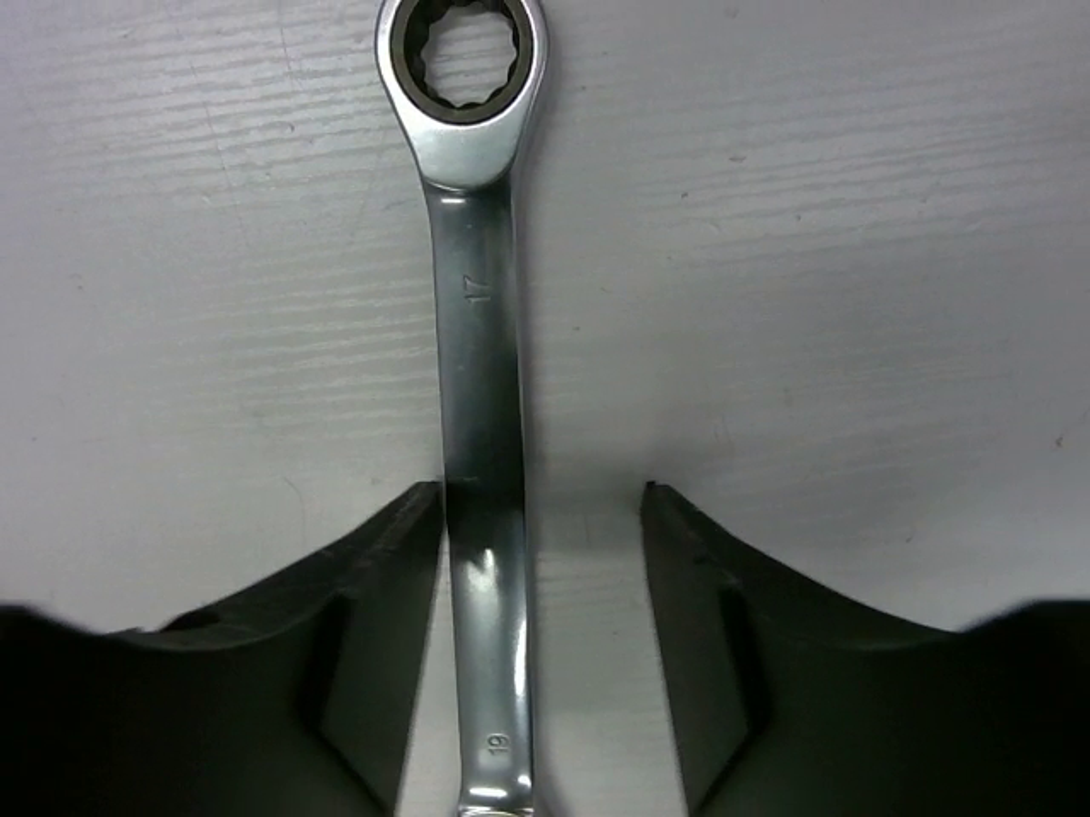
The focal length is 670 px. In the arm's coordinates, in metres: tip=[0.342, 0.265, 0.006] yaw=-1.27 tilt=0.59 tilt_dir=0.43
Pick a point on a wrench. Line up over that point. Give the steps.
Wrench: at (464, 145)
Where the gripper would land: (540, 496)
Error right in the picture ≈ -0.013 m
Error up in the picture ≈ 0.073 m
Picture right, in the arm's axes = (cos(yaw), sin(yaw)) = (cos(-1.27), sin(-1.27)) = (0.296, -0.955)
Picture up, in the arm's axes = (-sin(yaw), cos(yaw)) = (0.955, 0.296)
Move = error right × picture right + error up × picture up = -0.013 × (0.296, -0.955) + 0.073 × (0.955, 0.296) = (0.066, 0.034) m
New position = tip + move = (0.342, 0.265) + (0.066, 0.034) = (0.408, 0.299) m
Distance to move = √(0.066² + 0.034²) = 0.074 m
Already lined up (within 0.02 m)? 0.074 ≥ 0.02, so no
